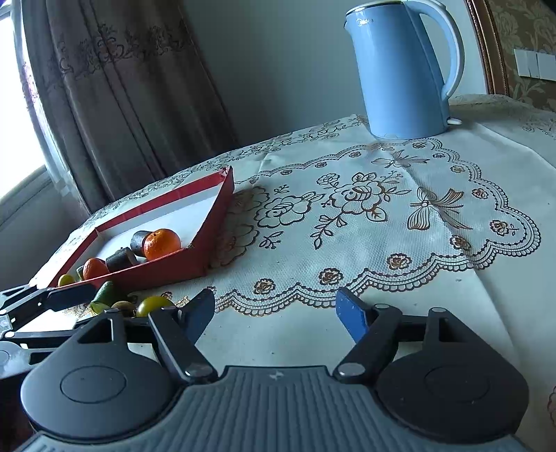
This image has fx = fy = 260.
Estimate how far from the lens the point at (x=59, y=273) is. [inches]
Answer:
12.7 in
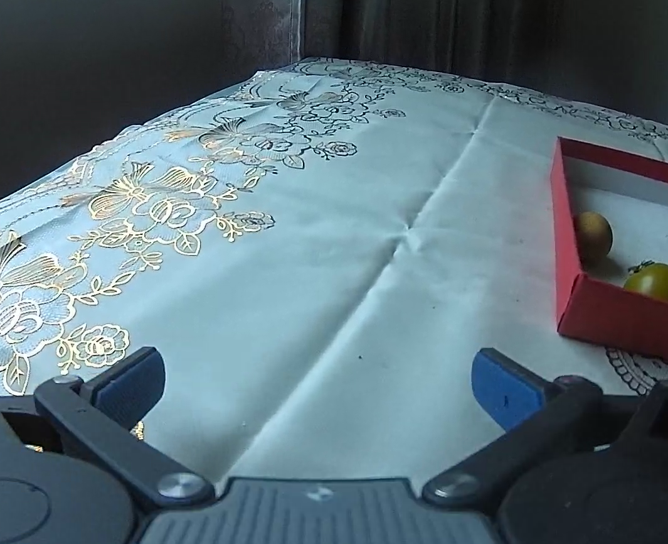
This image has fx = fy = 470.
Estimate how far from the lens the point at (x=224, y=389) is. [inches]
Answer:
6.7 in
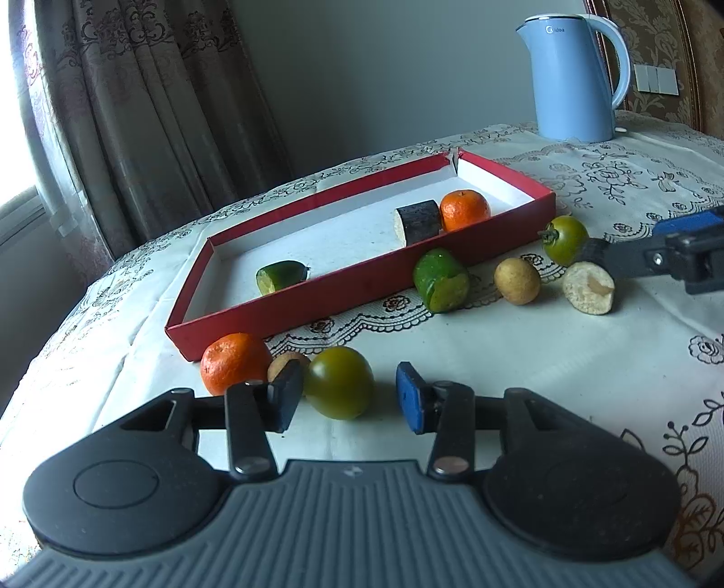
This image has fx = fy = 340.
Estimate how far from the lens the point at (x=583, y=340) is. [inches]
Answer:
5.8 in
